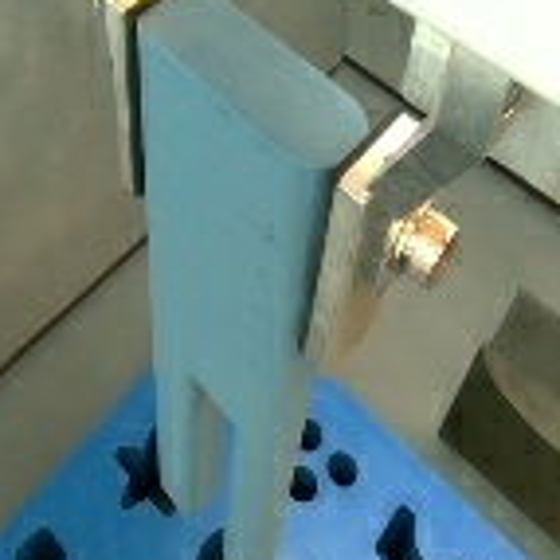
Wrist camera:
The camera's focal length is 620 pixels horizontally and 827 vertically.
Seen from the camera, the spot at (471, 307) lies at a depth of 52.1 cm.
Depth comparison of the spot at (530, 52) and the spot at (511, 244): the farther is the spot at (511, 244).
The spot at (13, 354) is at a depth of 43.1 cm.
Relative to the camera, the spot at (158, 514) sits at a depth of 33.6 cm.
From the lens, the spot at (17, 80) is about 43.0 cm away.
The spot at (5, 221) sits 42.6 cm from the camera.
The estimated distance from the spot at (17, 80) to the spot at (13, 354) is 14.8 cm.
In the real scene, the spot at (530, 52) and the spot at (511, 244) are separated by 51.9 cm, point to point.
